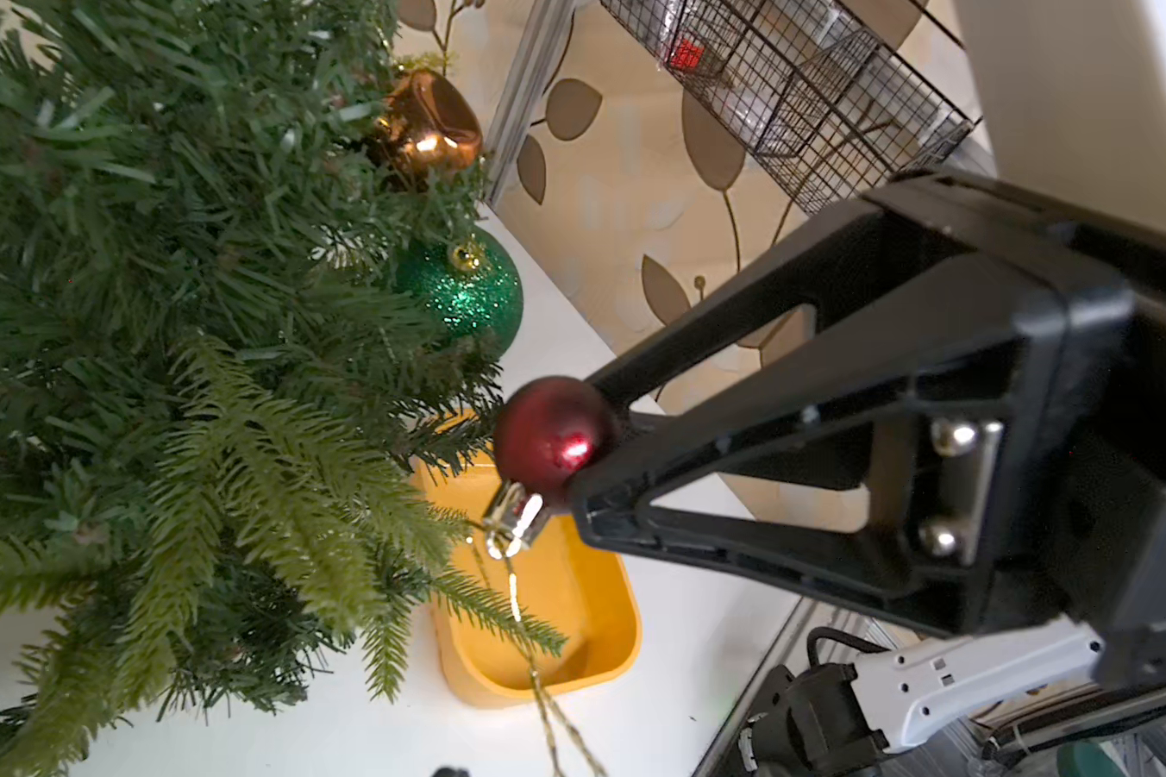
The span of the dark red ornament from edge to edge is 22 millimeters.
The image puts the glittery green bauble near [461, 274] at a depth of 209 millimeters.
Of the pair the dark red ornament and the gold bauble near [427, 123], the one farther out is the gold bauble.
